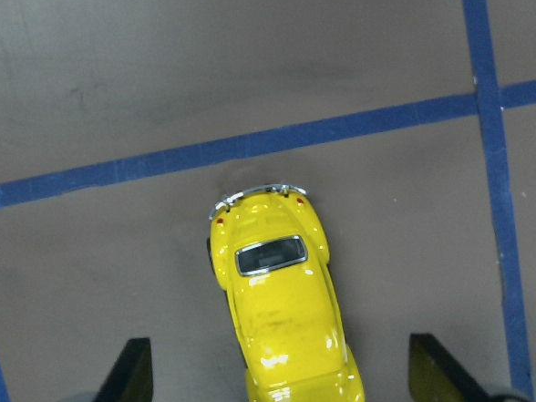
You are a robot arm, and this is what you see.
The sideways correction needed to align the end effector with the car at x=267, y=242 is 0.004 meters to the left.
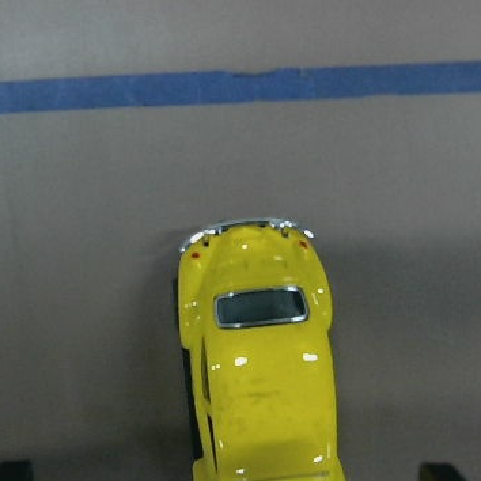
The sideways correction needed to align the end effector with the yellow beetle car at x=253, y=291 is 0.010 meters to the right.
